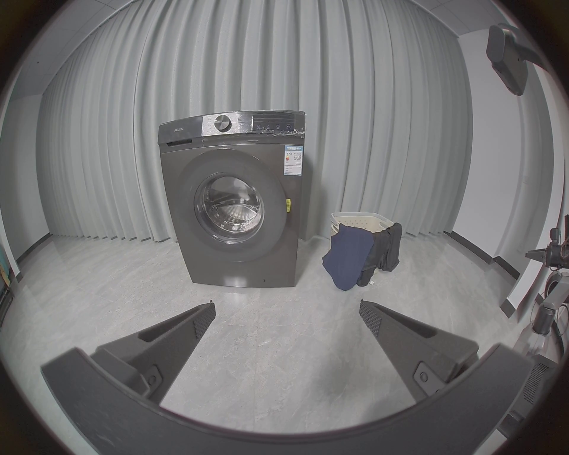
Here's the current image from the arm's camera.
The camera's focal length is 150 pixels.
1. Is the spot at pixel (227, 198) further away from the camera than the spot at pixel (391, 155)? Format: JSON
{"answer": false}
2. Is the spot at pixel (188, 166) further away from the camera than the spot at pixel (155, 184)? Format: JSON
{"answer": false}
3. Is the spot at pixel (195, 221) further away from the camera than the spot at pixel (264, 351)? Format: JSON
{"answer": true}
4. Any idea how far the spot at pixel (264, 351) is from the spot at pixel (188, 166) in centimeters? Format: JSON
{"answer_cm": 77.2}
